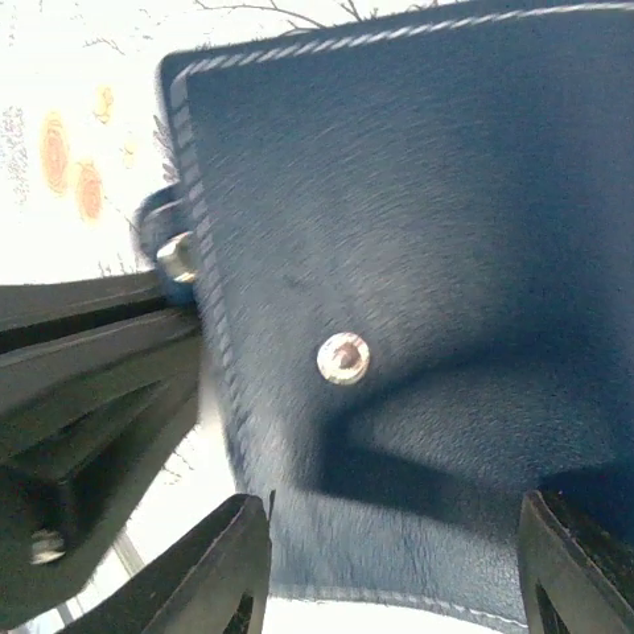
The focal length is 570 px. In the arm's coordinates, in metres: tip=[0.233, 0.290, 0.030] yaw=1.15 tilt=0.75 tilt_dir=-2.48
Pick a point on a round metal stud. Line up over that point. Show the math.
Round metal stud: at (344, 353)
Where the gripper would land: (413, 517)
Offset right in the image ≈ -0.009 m
Offset up in the image ≈ 0.029 m
Image right, in the arm's axes = (cos(yaw), sin(yaw)) = (cos(1.15), sin(1.15)) = (0.408, 0.913)
Image up, in the arm's axes = (-sin(yaw), cos(yaw)) = (-0.913, 0.408)
Move = offset right * image right + offset up * image up = -0.009 * (0.408, 0.913) + 0.029 * (-0.913, 0.408) = (-0.030, 0.004) m
Goal = tip + move = (0.233, 0.290) + (-0.030, 0.004) = (0.203, 0.294) m
Distance to move = sqrt((-0.030)^2 + 0.004^2) = 0.030 m
Lined up before moving (within 0.02 m)? 0.030 >= 0.02, so no
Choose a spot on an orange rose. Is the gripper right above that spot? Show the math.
Orange rose: at (52, 141)
Where the gripper would land: (413, 517)
Offset right in the image ≈ -0.225 m
Offset up in the image ≈ 0.096 m
Image right, in the arm's axes = (cos(yaw), sin(yaw)) = (cos(1.15), sin(1.15)) = (0.408, 0.913)
Image up, in the arm's axes = (-sin(yaw), cos(yaw)) = (-0.913, 0.408)
Move = offset right * image right + offset up * image up = -0.225 * (0.408, 0.913) + 0.096 * (-0.913, 0.408) = (-0.179, -0.166) m
Goal = tip + move = (0.233, 0.290) + (-0.179, -0.166) = (0.054, 0.124) m
Distance to move = sqrt((-0.179)^2 + (-0.166)^2) = 0.244 m
Lined up (within 0.02 m)? 0.244 >= 0.02, so no
